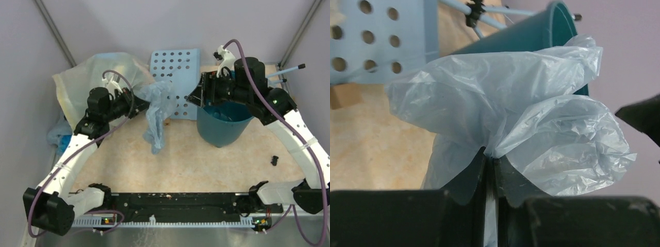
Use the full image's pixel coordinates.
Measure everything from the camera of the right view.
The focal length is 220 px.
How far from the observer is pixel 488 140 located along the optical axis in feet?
0.411

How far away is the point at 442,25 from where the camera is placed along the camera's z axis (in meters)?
0.515

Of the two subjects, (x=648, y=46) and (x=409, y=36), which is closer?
(x=409, y=36)

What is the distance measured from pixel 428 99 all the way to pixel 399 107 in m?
0.017

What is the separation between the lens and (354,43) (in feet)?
1.041

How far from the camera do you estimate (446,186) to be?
0.085 metres

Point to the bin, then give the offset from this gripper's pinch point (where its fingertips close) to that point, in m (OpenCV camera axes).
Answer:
(527,36), offset (0.047, -0.139, 0.157)

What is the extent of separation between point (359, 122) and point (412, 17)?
0.657 ft

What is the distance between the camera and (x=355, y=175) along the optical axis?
0.324 m

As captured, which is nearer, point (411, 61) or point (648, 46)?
point (411, 61)

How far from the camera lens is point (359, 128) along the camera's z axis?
0.335m

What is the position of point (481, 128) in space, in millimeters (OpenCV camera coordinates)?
(-8, 3, 128)

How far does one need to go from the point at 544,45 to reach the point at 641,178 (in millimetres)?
690

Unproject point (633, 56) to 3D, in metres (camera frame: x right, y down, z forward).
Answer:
(0.422, -0.204, 0.682)

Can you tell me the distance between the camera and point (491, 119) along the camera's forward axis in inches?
4.92

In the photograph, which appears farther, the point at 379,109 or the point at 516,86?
the point at 379,109

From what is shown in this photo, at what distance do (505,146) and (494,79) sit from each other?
3.9 cm

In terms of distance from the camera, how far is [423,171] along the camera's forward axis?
16.89 inches
